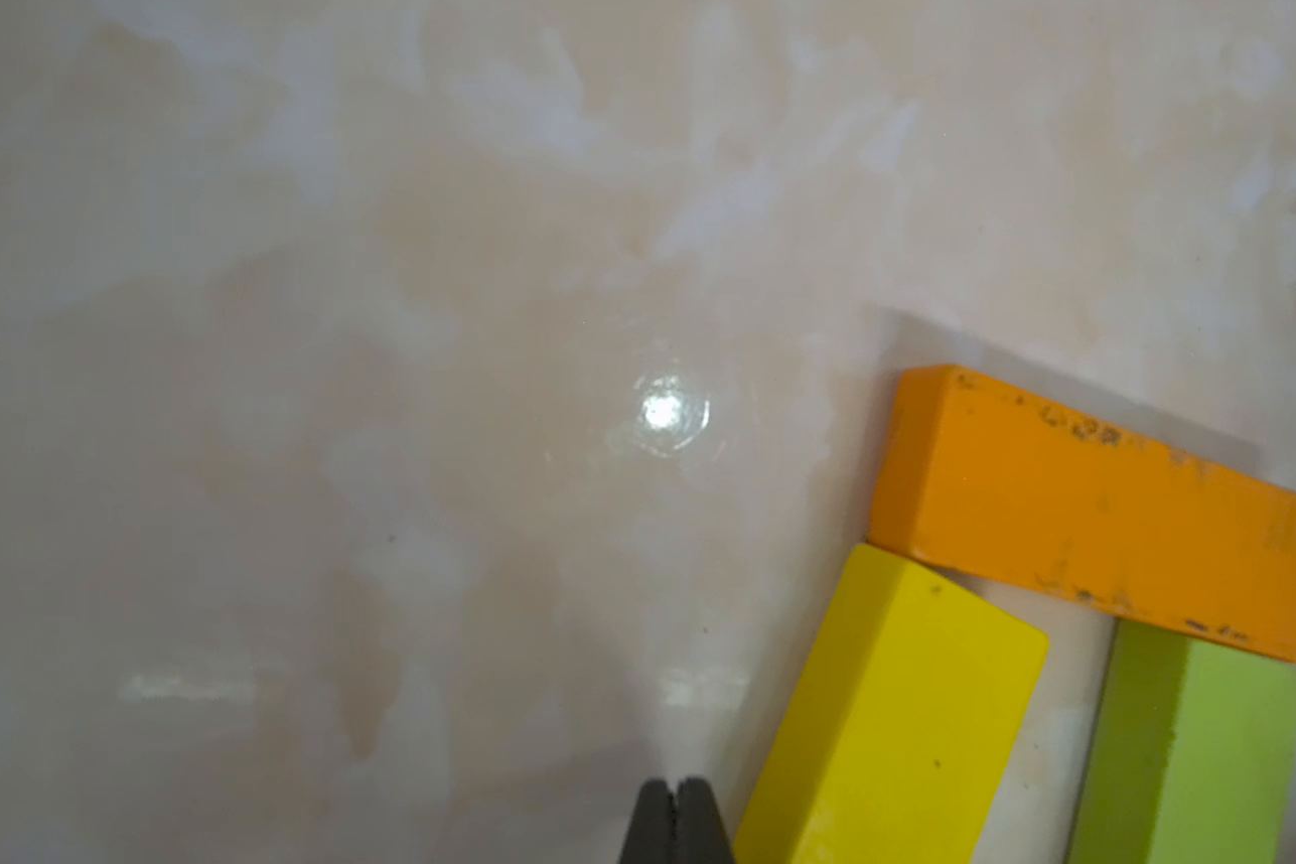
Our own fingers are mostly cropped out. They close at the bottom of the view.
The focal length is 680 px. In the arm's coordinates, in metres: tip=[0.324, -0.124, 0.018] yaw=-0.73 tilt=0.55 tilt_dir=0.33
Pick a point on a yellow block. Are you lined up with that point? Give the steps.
Yellow block: at (859, 828)
Going straight down, the gripper lands at: (663, 789)
Offset right in the image ~ 0.025 m
Offset up in the image ~ -0.002 m
Image right, in the arm's axes = (cos(yaw), sin(yaw)) = (cos(-0.73), sin(-0.73)) = (0.745, -0.667)
Image up, in the arm's axes = (-sin(yaw), cos(yaw)) = (0.667, 0.745)
Move = offset right * image right + offset up * image up = 0.025 * (0.745, -0.667) + (-0.002) * (0.667, 0.745) = (0.017, -0.018) m
Target = tip + move = (0.324, -0.124) + (0.017, -0.018) = (0.341, -0.142) m
Length of the move = sqrt(0.017**2 + (-0.018)**2) = 0.025 m
Lined up (within 0.02 m)? 0.025 >= 0.02, so no
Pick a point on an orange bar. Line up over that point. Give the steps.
Orange bar: at (1033, 496)
Going straight down, the gripper lands at: (663, 789)
Offset right in the image ~ 0.055 m
Offset up in the image ~ 0.042 m
Image right, in the arm's axes = (cos(yaw), sin(yaw)) = (cos(-0.73), sin(-0.73)) = (0.745, -0.667)
Image up, in the arm's axes = (-sin(yaw), cos(yaw)) = (0.667, 0.745)
Move = offset right * image right + offset up * image up = 0.055 * (0.745, -0.667) + 0.042 * (0.667, 0.745) = (0.069, -0.005) m
Target = tip + move = (0.324, -0.124) + (0.069, -0.005) = (0.393, -0.129) m
Length of the move = sqrt(0.069**2 + (-0.005)**2) = 0.069 m
Lined up before moving (within 0.02 m)? 0.069 >= 0.02, so no
